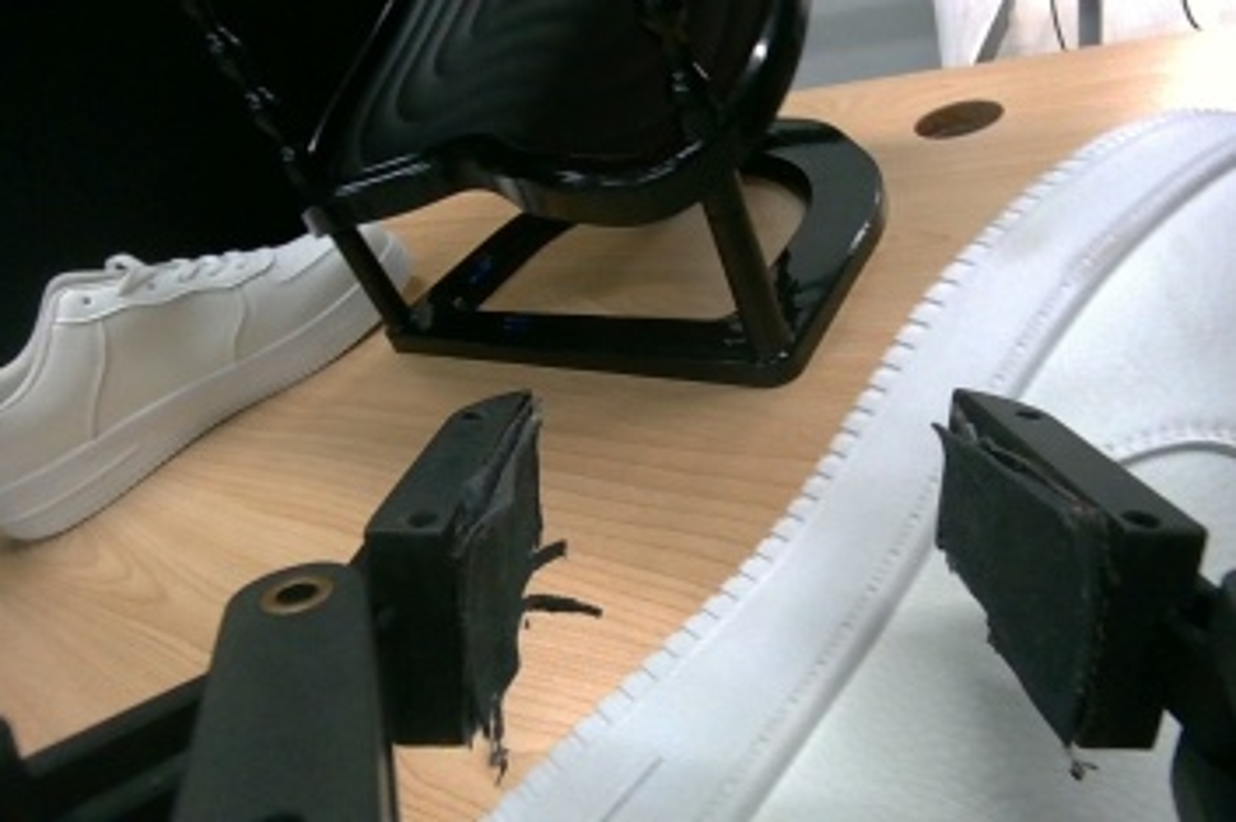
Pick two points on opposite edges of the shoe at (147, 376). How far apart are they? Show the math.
Real size ~ 10.6 cm
Opposite edges: (82, 274), (187, 439)
Apparent size = sqrt((187 - 82)**2 + (439 - 274)**2) = 196 px
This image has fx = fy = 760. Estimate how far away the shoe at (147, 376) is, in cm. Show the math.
Distance = focal length * real size / apparent size = 760 * 10.6 / 196 = 41.1 cm
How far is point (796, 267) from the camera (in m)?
0.355
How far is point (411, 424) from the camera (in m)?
0.387
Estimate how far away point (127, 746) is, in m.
0.061
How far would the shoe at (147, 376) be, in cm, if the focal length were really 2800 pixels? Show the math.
Distance = focal length * real size / apparent size = 2800 * 10.6 / 196 = 151.4 cm
